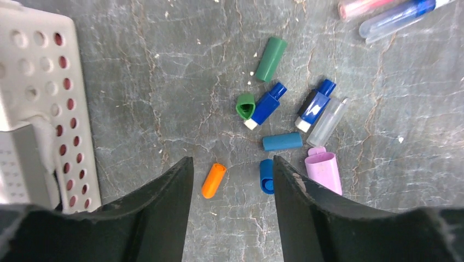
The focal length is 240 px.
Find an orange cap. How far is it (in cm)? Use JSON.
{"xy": [218, 170], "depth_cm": 20.4}
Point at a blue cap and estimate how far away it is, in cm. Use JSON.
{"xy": [266, 166], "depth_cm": 19.1}
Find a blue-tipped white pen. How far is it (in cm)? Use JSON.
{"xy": [403, 15], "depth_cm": 15.4}
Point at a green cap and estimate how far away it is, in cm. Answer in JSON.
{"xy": [245, 106], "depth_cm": 16.9}
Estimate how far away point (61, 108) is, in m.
0.159
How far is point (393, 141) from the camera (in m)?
0.191
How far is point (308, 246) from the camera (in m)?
0.076
